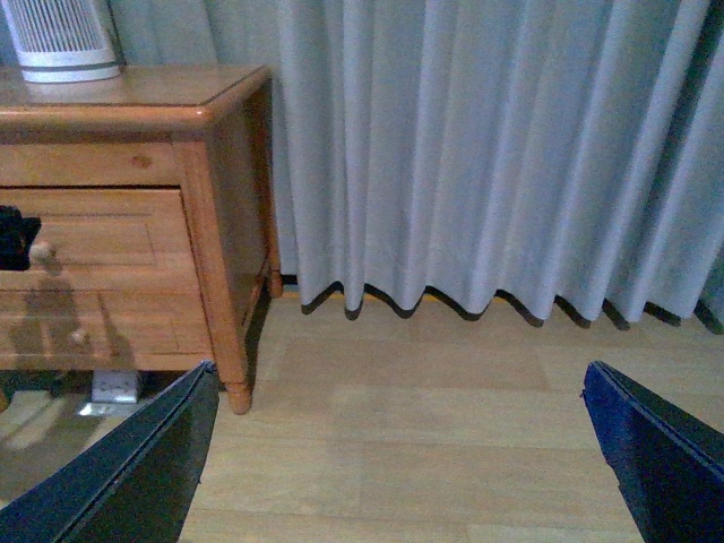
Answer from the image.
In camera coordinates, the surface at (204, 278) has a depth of 23.1 inches.
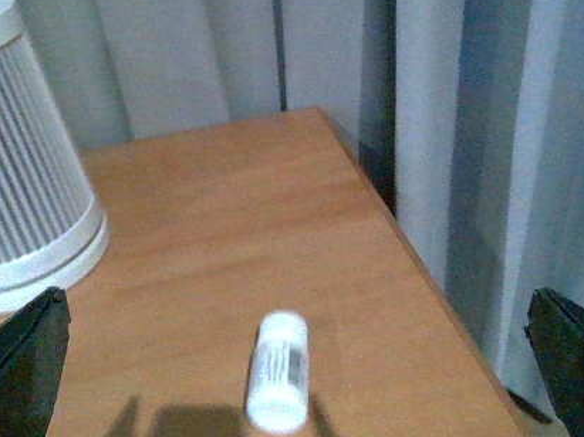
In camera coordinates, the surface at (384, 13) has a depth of 19.8 inches.
